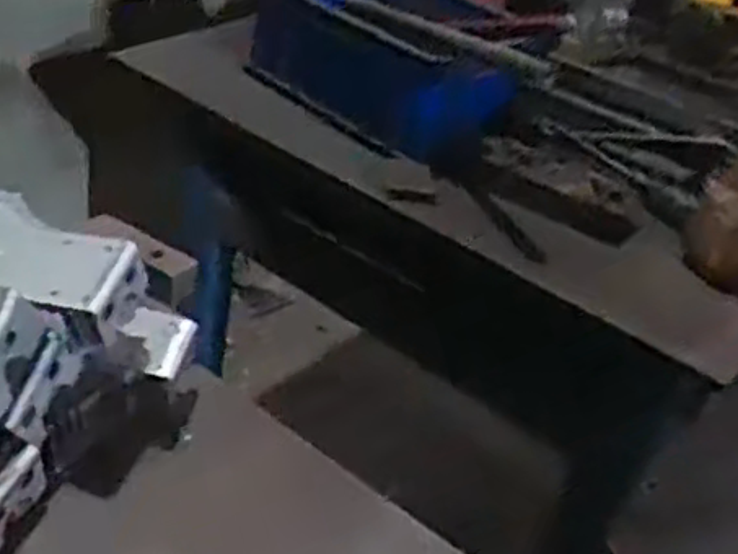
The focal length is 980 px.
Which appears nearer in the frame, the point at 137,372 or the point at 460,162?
the point at 137,372

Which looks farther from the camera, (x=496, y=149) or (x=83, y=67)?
(x=83, y=67)

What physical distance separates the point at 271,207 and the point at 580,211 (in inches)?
20.56

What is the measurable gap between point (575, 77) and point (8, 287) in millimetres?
825

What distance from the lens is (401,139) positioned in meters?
1.099

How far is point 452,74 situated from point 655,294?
31.0 centimetres

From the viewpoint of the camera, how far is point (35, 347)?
572 millimetres

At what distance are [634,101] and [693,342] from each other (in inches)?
11.61

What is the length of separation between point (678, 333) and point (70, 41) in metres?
1.008

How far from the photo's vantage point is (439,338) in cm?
125.3

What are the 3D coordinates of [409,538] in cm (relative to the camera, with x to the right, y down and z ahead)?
(2.4, 16.5, 62.4)

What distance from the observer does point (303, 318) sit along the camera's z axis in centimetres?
198.7

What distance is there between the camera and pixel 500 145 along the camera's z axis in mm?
1034

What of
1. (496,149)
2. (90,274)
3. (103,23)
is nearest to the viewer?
(90,274)

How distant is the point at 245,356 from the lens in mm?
2027

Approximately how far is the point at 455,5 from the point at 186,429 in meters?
0.747

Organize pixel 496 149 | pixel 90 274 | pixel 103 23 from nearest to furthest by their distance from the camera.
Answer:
pixel 90 274 → pixel 496 149 → pixel 103 23

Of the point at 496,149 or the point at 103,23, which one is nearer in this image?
the point at 496,149

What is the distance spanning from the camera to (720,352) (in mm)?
1052

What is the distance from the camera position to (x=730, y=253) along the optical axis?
995mm

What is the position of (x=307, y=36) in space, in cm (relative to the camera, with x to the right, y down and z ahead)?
(-7.4, -27.9, 114.6)

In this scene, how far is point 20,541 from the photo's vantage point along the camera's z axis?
0.572 metres

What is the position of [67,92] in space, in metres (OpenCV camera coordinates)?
(-0.493, -0.304, 1.556)
